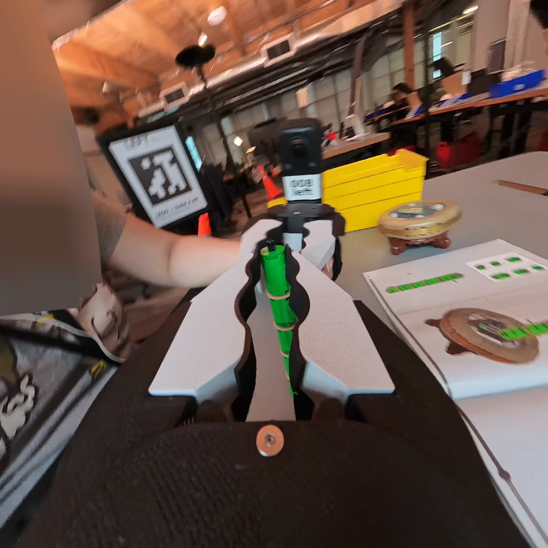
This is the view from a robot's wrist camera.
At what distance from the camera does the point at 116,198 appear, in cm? 386.6cm
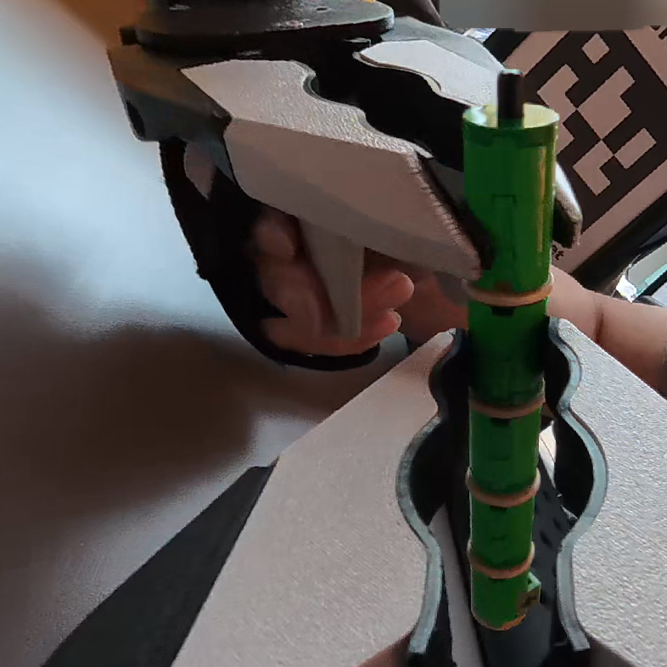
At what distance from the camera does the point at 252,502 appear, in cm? 9.3cm
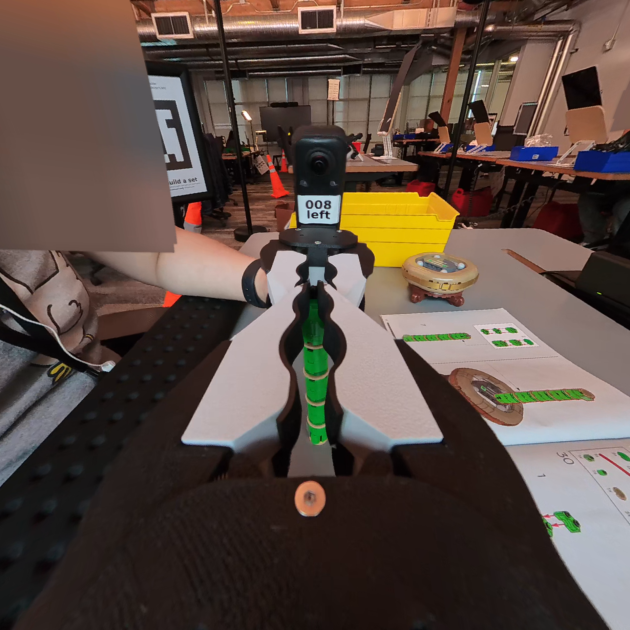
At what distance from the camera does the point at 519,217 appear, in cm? 267.2cm
